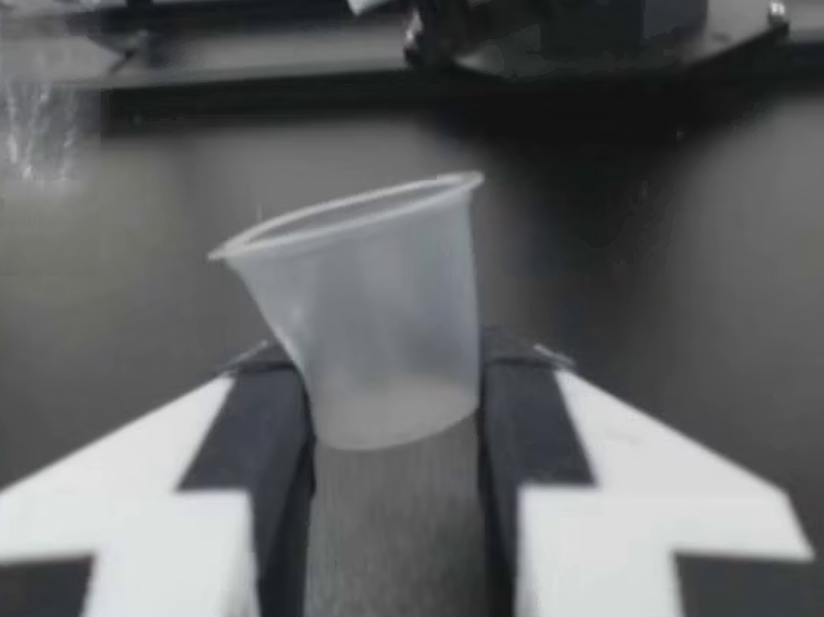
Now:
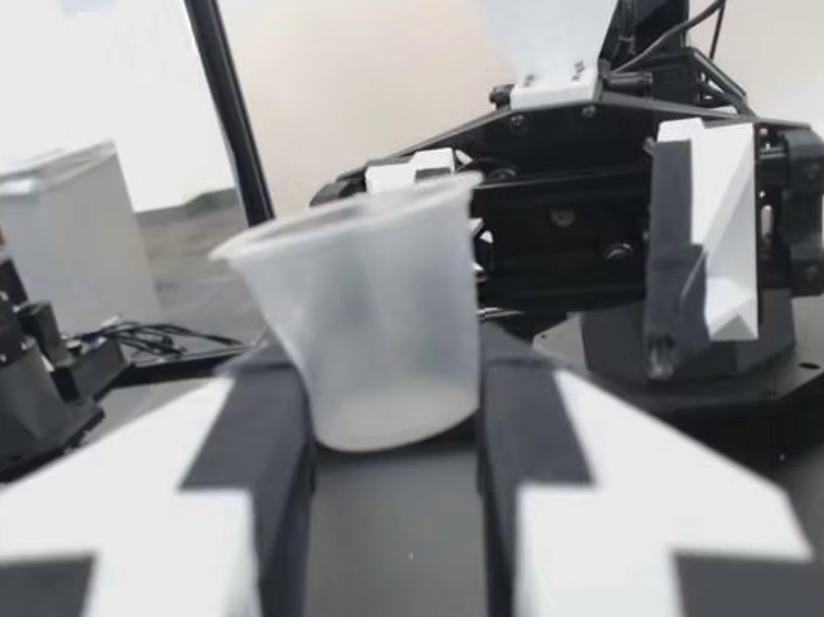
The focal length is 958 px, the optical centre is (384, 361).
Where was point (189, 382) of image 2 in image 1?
[20, 44]
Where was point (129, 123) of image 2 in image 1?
out of view
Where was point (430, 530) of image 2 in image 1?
[282, 196]
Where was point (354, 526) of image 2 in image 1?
[197, 189]
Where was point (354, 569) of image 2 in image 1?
[193, 232]
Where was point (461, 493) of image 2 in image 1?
[322, 160]
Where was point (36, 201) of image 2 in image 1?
out of view
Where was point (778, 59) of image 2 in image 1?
out of view
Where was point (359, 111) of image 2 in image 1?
out of view
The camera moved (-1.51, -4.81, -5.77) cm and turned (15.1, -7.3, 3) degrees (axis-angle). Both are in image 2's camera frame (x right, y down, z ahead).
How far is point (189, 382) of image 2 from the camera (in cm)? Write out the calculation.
Match in image 1: (20, 44)
Lens distortion: small
With the camera's turn undone = (20, 44) rotated by (-15.1, 7.3, -3) degrees = (159, 329)
Parallax in y = 329 - 382 = -53 px
Pixels from centre = 329 - 361 = -32 px
Depth = (focal length × move down - pixels from centre × move ahead) / parallax = (958 × (-4.81) - (-32) × (-5.77)) / (-53) = (-4607.98 - 184.64) / (-53) = -4792.62 / (-53) = 90.4 cm
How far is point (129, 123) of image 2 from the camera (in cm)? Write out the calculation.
Match in image 1: out of view, so can't triangulate
Estimated depth ≈ 362.0 cm
